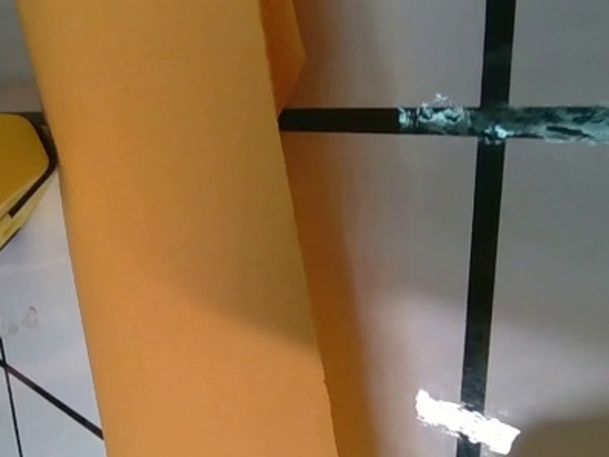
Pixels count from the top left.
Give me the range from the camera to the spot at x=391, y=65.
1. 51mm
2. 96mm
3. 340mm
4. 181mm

2.

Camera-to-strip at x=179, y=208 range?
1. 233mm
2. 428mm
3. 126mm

3.

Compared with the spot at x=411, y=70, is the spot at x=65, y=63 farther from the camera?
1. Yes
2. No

1.

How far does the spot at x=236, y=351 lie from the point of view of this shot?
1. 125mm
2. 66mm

1.

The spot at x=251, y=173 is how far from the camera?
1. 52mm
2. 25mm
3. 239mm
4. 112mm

4.

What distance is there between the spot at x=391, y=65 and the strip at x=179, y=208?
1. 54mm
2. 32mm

1.

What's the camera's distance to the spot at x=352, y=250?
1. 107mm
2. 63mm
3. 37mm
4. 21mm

1.

